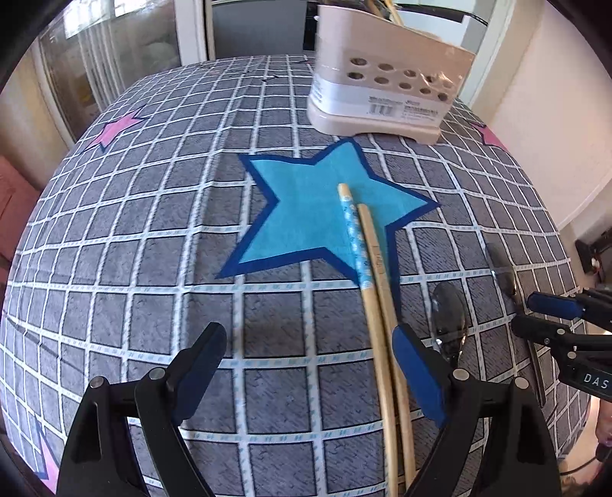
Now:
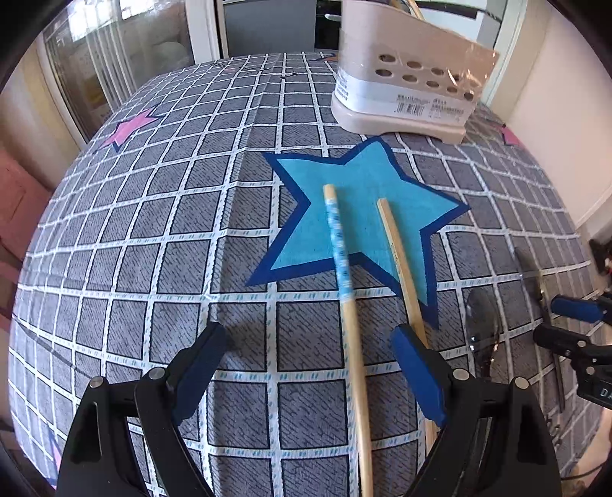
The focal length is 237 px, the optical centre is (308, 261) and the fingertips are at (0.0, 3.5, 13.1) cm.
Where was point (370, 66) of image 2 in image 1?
[342, 70]
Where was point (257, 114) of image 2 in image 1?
[236, 117]
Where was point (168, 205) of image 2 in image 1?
[148, 204]
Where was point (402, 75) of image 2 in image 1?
[374, 78]
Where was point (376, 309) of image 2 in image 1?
[338, 300]
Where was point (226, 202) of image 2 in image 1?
[201, 201]
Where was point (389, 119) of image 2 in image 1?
[361, 120]
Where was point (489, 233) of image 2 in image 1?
[458, 229]
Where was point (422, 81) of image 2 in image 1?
[395, 83]
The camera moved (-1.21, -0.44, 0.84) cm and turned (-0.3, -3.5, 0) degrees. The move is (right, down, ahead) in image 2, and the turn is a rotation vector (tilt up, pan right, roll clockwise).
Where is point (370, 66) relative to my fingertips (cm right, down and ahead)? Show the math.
Match in image 1: (342, 70)
Lens distortion: too large to triangulate
Depth by eye ≈ 13.7 cm
Right of the camera ≈ 4.9 cm
Down from the camera ≈ -15.7 cm
From the fingertips = (right, down, depth) − fingertips = (4.9, -15.7, 13.7) − (0.0, 3.5, 13.1) = (4.9, -19.2, 0.6) cm
Between the fingers? no
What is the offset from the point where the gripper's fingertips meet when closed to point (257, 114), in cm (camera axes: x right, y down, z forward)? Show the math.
Match in image 1: (236, 117)
Lens distortion: too large to triangulate
Depth by eye ≈ 21.2 cm
Right of the camera ≈ -5.4 cm
Down from the camera ≈ -15.6 cm
From the fingertips = (right, down, depth) − fingertips = (-5.4, -15.6, 21.2) − (0.0, 3.5, 13.1) = (-5.4, -19.1, 8.1) cm
Between the fingers? no
